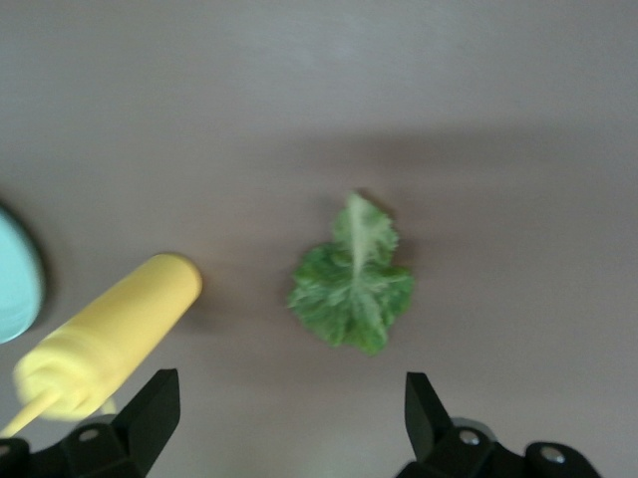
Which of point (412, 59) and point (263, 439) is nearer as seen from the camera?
point (412, 59)

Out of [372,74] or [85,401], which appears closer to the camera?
[85,401]

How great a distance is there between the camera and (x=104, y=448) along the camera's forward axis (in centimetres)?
10.1

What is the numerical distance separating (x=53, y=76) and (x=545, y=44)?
1.391 ft

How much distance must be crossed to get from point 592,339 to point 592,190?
153 mm

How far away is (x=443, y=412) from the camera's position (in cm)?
11.8

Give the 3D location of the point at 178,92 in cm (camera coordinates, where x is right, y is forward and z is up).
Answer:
(-12.7, 34.3, 13.3)

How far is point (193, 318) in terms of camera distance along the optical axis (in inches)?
17.12

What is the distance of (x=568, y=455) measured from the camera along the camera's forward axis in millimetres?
94

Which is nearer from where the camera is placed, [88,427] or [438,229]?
[88,427]

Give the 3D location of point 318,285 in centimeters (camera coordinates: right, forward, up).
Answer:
(-0.3, 37.6, -4.3)

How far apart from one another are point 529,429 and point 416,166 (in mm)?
327

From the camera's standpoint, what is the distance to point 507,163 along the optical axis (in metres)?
0.33

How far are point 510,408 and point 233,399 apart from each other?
12.64 inches

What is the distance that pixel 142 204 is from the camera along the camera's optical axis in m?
0.39

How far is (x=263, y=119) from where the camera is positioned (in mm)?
342

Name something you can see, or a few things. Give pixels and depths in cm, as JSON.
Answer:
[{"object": "leaf", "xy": [352, 283], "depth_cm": 37.0}]

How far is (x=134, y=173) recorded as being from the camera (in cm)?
37.9
